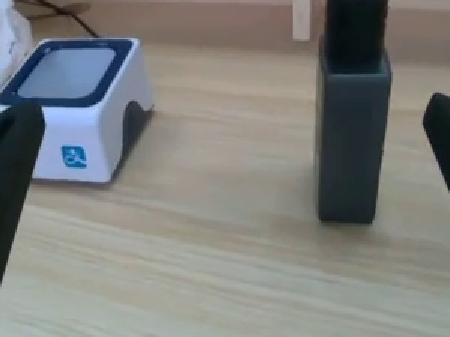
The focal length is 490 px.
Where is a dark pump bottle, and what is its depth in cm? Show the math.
Pixel: (355, 63)
Opposite edges: (316, 96), (388, 100)
Span in the image = √((388 − 316)² + (100 − 96)²) = 72 px
Physical span ≈ 3.6 cm
Depth = focal length × physical span ÷ span in the image = 490 × 3.6 ÷ 72 = 24.5 cm
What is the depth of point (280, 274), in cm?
27.5
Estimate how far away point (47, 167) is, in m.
0.352
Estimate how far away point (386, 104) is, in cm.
25.3
